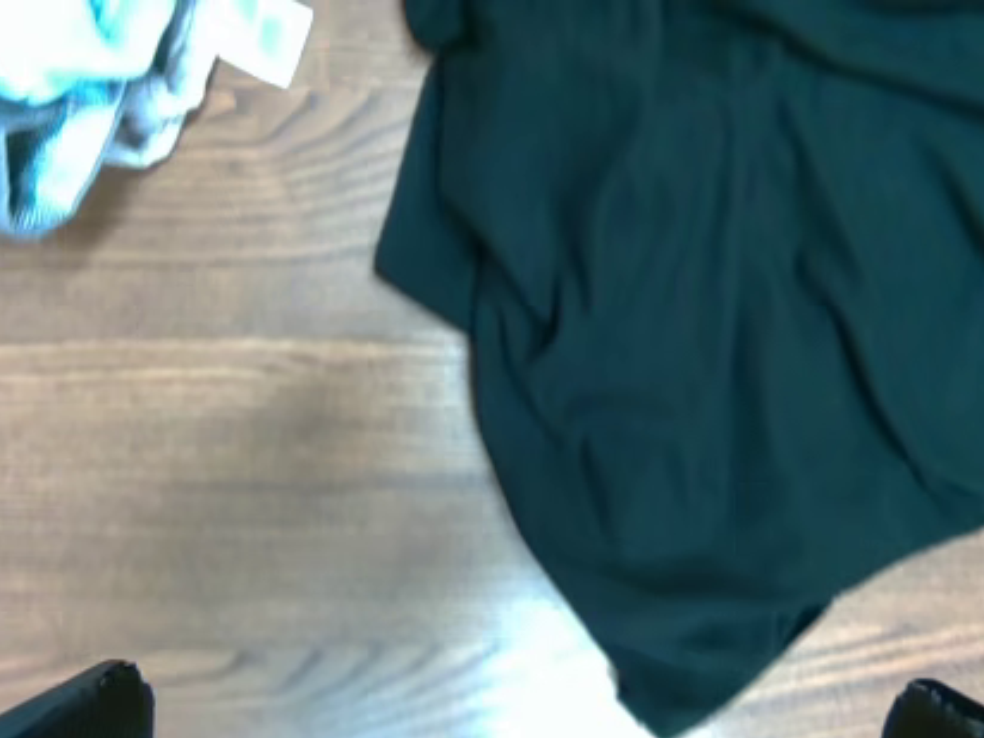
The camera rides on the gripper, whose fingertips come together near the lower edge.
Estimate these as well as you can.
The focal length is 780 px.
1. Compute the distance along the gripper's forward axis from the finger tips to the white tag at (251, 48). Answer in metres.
Approximately 0.347 m.
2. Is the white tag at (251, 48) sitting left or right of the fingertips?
Easy: left.
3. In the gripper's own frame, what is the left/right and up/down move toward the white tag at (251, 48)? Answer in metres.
Go 0.132 m left and 0.074 m up.
